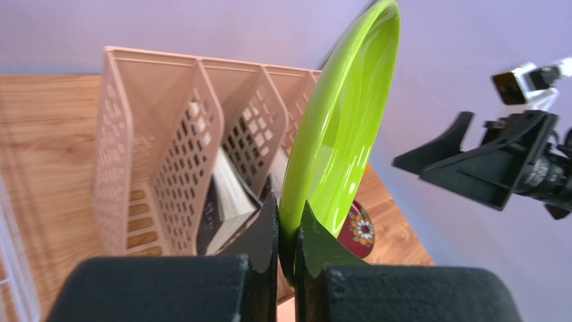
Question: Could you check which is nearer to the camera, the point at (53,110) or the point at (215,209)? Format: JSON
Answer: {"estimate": "point at (215,209)"}

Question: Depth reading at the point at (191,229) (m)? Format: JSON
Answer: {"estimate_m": 0.372}

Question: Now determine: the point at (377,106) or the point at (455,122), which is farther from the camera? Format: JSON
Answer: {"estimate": "point at (455,122)"}

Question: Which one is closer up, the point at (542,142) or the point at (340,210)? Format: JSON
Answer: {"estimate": "point at (340,210)"}

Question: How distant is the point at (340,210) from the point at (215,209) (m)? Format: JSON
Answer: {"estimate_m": 0.158}

